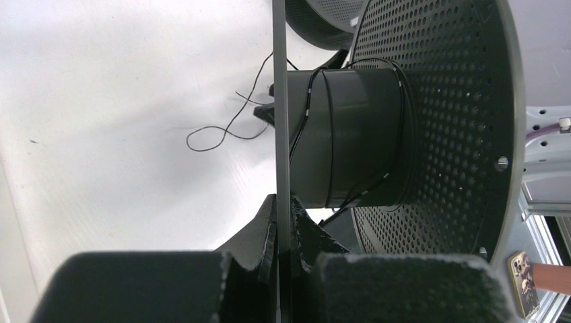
Does the hand's line of travel pass the dark perforated plastic spool at (441, 36) at a distance of 4 centimetres or less? Reply YES or NO.
Answer:
NO.
What forward distance along the tool axis separates the fingertips from the dark perforated plastic spool at (441, 36)? In cm, please. Round it.
Answer:
It's 3 centimetres.
